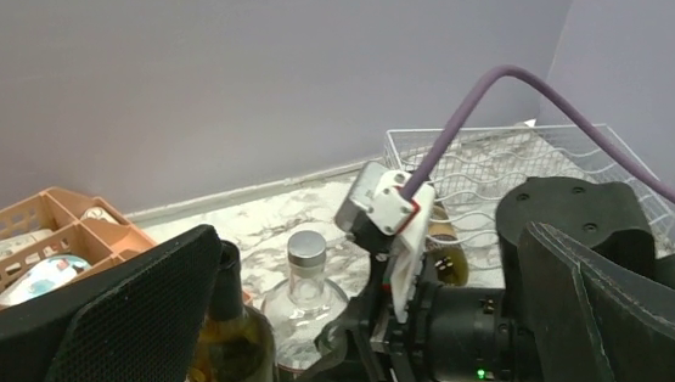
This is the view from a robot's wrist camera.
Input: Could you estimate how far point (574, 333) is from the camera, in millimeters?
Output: 105 millimeters
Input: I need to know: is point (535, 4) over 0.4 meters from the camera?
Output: yes
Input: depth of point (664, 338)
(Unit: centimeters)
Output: 7.0 centimeters
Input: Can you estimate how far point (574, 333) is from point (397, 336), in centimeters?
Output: 19.2 centimeters
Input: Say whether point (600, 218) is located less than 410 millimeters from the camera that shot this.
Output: yes
